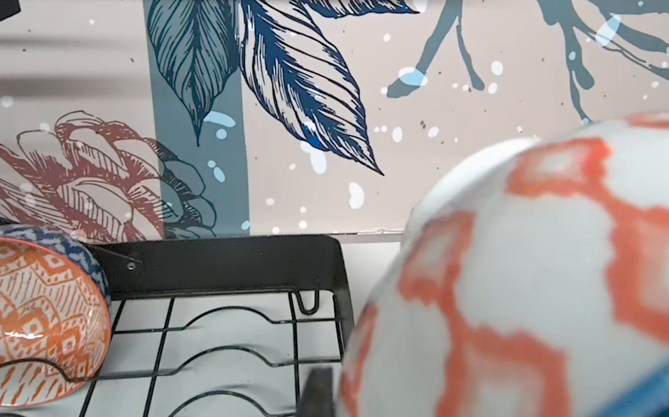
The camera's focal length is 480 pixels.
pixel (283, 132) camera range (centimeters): 48.2
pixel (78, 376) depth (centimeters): 33.8
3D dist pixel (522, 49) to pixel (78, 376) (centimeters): 44.7
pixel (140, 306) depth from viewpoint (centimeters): 38.6
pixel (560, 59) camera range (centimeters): 46.4
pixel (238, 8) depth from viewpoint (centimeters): 41.8
